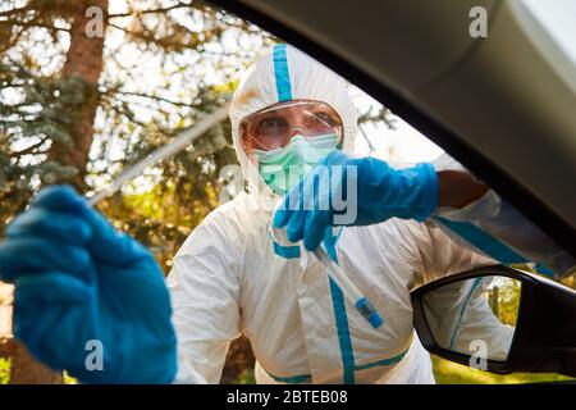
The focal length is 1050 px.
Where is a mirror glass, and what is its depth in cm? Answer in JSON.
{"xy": [474, 315], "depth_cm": 158.5}
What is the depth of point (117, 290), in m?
1.109
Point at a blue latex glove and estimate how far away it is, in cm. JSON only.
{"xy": [368, 200], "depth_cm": 136.0}
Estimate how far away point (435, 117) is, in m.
1.117
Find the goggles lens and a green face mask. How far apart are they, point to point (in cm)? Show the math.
Goggles lens: at (288, 124), depth ≈ 163.2 cm
Green face mask: at (293, 160), depth ≈ 155.7 cm
Gap across the image ≈ 5.9 cm
Depth gap = 163.2 - 155.7 = 7.5 cm
Distance = √(gap across the image² + depth gap²) = √(5.9² + 7.5²) = 9.5 cm
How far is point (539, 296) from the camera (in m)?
1.338
